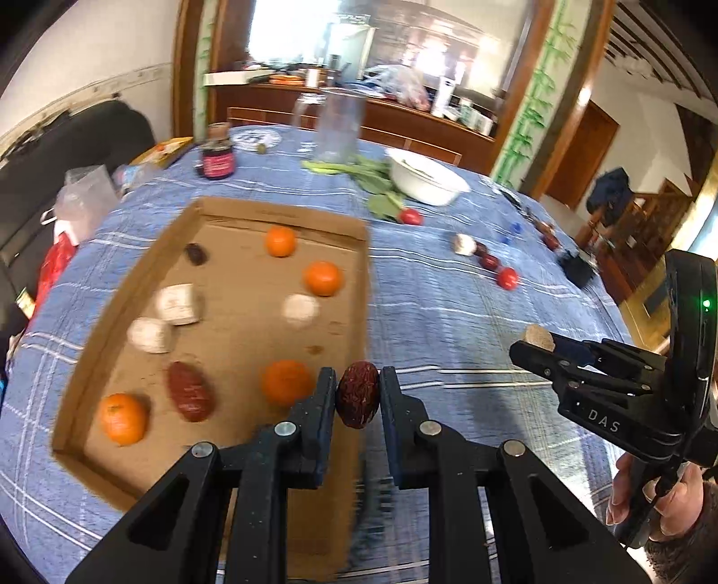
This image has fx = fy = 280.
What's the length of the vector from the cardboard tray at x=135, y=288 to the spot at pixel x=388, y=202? Around 35.4 centimetres
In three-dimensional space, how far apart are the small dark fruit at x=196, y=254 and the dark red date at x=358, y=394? Around 22.2 centimetres
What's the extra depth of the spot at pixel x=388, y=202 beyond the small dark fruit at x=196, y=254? Around 16.5 centimetres
